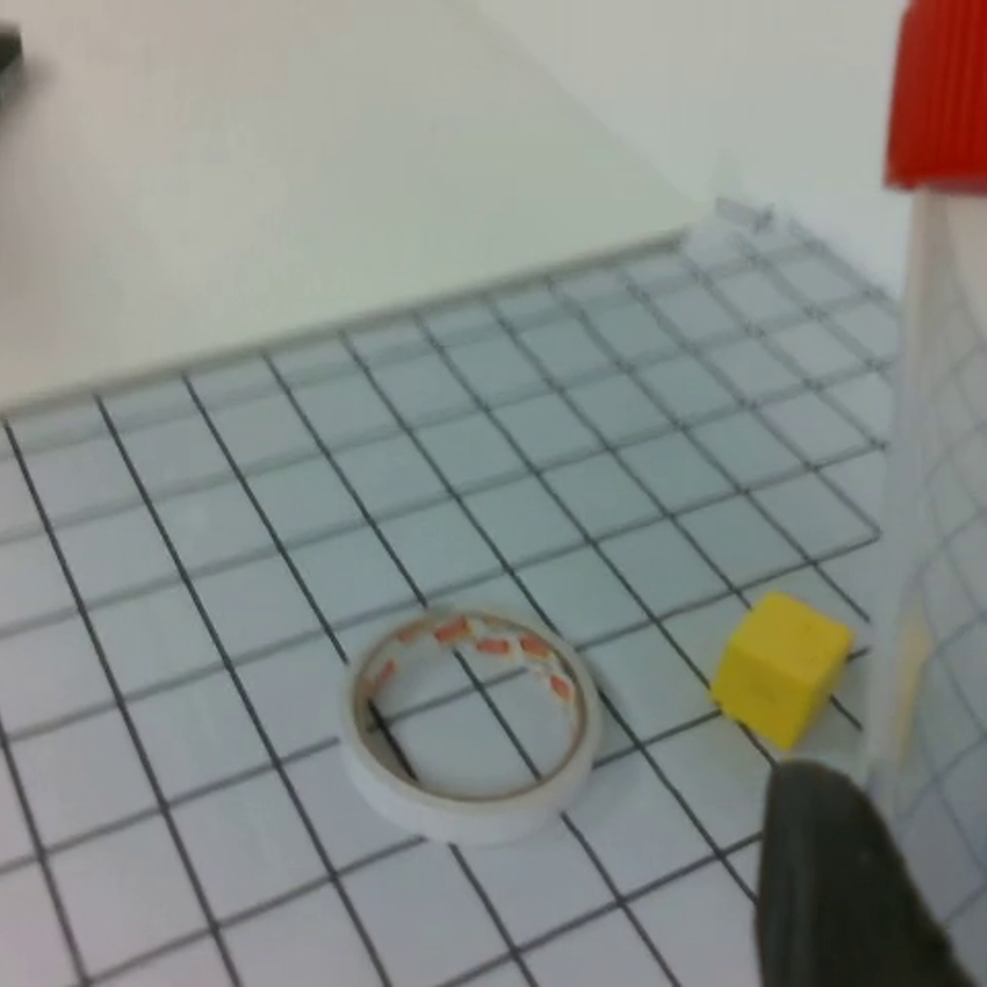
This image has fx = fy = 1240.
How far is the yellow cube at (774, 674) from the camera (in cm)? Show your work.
Physical size ≈ 4.8 cm
Opposite edges: (744, 725), (813, 611)
Apparent size = √((813 - 744)² + (725 - 611)²) = 133 px
Depth = focal length × physical size / apparent size = 1240 × 4.8 / 133 = 44.8 cm
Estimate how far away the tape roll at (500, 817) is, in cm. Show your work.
Physical size ≈ 8.9 cm
Opposite edges: (340, 726), (599, 726)
Apparent size = 599 - 340 = 259 px
Depth = focal length × physical size / apparent size = 1240 × 8.9 / 259 = 42.6 cm
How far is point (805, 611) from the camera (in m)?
0.451
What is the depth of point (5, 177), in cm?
67.1
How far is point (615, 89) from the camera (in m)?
0.765
